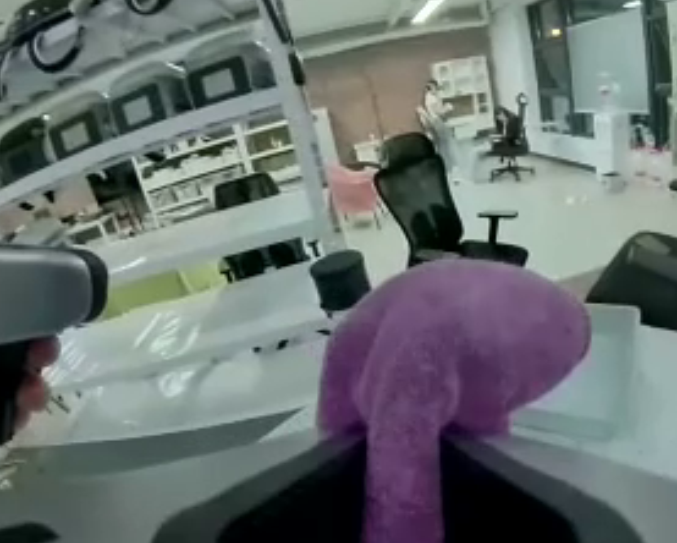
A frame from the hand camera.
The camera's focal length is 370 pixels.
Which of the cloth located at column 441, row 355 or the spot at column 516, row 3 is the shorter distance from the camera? The cloth located at column 441, row 355, I think.
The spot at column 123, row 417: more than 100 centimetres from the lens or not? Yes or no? Yes.
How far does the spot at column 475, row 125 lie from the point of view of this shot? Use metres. The spot at column 475, row 125 sits about 4.774 metres away.
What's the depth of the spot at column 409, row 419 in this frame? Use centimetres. Estimated at 9.6 centimetres.
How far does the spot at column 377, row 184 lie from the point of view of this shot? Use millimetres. I'd say 1838 millimetres.
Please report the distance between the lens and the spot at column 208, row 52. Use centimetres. 115.6 centimetres, roughly.
